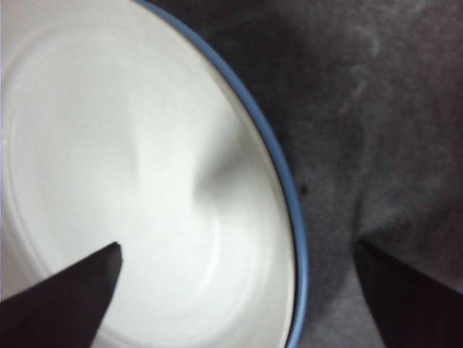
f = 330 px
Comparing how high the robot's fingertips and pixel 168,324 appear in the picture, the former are higher.
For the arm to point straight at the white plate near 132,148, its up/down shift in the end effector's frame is 27 mm up.
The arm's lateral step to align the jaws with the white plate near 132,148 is 51 mm to the left.
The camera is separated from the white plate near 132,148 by 156 mm.
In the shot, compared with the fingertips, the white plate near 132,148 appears higher.
